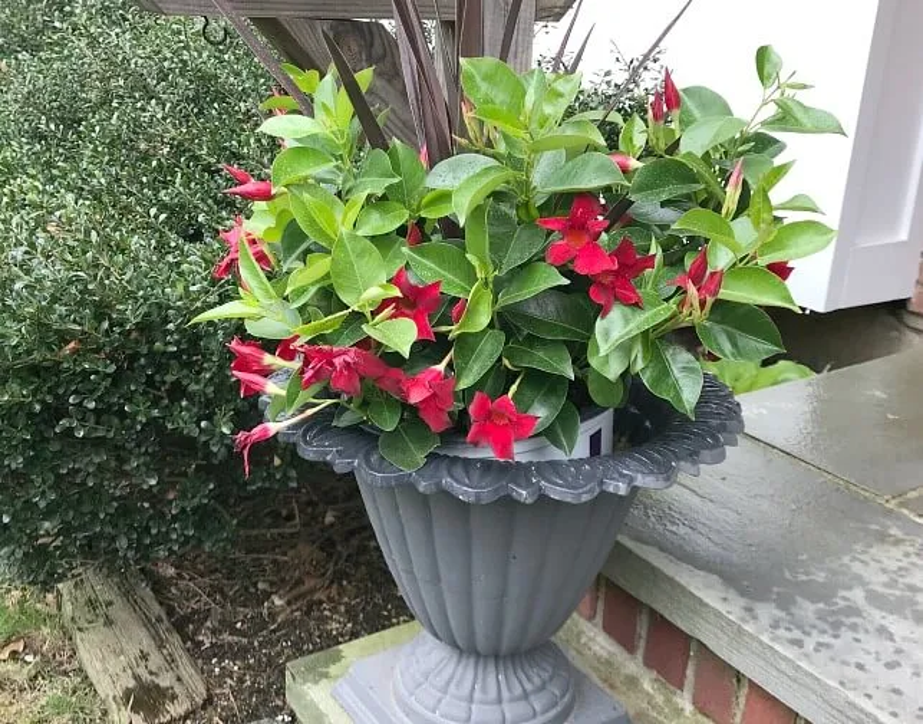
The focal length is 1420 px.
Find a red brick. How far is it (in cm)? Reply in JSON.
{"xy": [666, 651], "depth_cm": 172.5}
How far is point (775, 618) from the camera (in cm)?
158.7
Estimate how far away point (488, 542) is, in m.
1.388
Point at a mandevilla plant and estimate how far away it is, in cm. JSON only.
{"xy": [513, 259], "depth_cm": 129.0}
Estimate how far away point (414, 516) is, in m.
1.407
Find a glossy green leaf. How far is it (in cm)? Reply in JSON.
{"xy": [583, 174], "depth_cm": 125.9}
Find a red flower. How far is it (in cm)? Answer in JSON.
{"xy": [340, 368], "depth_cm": 123.6}
